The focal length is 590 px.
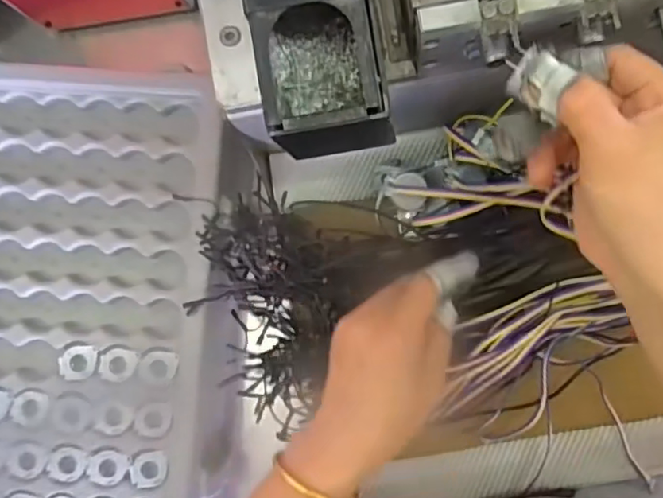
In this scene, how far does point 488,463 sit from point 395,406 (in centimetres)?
13.3

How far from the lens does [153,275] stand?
1.512 feet

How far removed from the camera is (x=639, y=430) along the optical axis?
390mm

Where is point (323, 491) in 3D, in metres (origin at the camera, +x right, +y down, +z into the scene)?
(-0.002, 0.127, 0.311)

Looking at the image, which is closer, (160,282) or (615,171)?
(615,171)

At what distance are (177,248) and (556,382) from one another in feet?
0.943

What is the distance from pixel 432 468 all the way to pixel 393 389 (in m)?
0.127

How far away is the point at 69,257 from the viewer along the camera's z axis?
0.470 meters

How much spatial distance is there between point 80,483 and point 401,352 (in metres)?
0.279

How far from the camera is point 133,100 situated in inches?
18.25

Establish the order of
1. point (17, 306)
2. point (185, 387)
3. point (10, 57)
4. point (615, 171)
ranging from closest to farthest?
point (615, 171)
point (185, 387)
point (17, 306)
point (10, 57)

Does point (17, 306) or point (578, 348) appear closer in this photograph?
point (578, 348)

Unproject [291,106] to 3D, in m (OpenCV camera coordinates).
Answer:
(-0.019, -0.072, 0.309)

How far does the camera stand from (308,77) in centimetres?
31.3

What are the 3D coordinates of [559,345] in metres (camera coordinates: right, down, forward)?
(0.154, 0.065, 0.381)

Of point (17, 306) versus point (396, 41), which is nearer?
point (396, 41)

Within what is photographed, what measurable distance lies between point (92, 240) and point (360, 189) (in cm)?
20.3

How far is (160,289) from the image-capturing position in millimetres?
454

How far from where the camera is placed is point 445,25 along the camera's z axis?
0.255m

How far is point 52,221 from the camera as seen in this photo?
1.546 feet

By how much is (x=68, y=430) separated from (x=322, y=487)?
23.4 cm

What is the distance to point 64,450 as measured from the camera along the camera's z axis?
0.452 meters

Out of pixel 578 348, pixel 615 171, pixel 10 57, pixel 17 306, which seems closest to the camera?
pixel 615 171
